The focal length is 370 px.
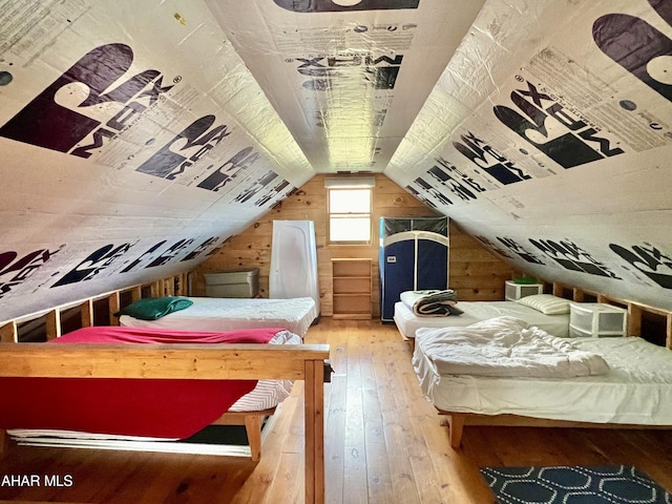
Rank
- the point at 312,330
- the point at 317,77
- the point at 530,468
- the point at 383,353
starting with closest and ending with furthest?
the point at 317,77
the point at 530,468
the point at 383,353
the point at 312,330

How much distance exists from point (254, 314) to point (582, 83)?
10.2ft

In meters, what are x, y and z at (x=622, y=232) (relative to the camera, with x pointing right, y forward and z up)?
(1.65, 2.13, 0.11)

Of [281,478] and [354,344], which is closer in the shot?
[281,478]

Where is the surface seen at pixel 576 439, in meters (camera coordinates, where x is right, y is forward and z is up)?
(1.53, 2.36, -1.19)

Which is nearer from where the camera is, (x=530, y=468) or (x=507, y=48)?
(x=507, y=48)

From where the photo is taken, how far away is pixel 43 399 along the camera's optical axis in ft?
6.55

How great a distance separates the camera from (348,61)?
1582 mm

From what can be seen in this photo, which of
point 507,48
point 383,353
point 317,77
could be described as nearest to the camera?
point 507,48

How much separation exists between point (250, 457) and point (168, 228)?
1.83 metres

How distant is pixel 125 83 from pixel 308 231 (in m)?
3.68

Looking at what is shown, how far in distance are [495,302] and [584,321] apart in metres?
1.12

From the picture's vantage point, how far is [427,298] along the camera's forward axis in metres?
3.81

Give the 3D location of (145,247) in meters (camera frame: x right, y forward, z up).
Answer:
(-1.58, 3.08, 0.04)

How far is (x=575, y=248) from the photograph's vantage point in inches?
113

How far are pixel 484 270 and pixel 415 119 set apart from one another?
344 cm

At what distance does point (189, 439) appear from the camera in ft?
7.36

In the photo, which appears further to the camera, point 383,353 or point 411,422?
point 383,353

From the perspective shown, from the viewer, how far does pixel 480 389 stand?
7.11ft

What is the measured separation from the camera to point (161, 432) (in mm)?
1936

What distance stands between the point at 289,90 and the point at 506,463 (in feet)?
7.80

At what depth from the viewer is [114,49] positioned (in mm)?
1119

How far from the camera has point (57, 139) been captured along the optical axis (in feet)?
4.28
